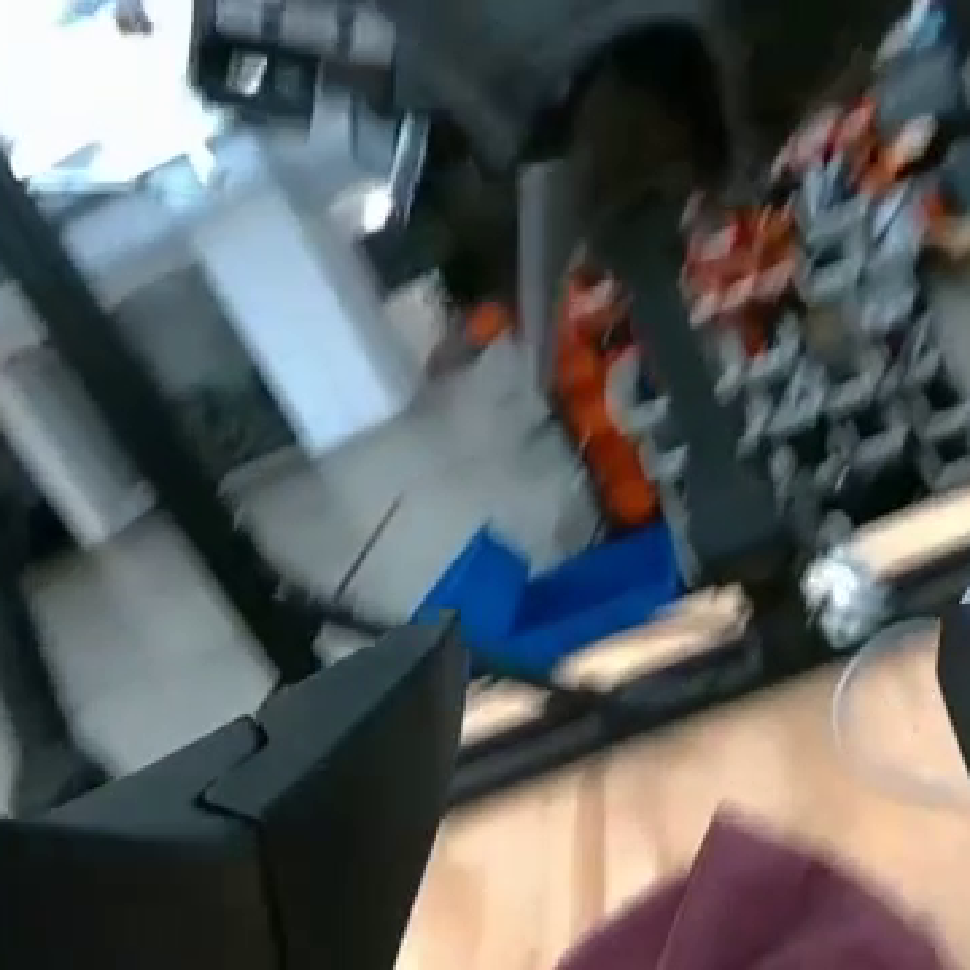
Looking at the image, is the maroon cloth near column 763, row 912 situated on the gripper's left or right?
right
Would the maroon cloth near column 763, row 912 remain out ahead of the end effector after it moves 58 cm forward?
Nope
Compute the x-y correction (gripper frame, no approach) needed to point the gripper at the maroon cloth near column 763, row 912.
6.9 cm right and 32.1 cm down
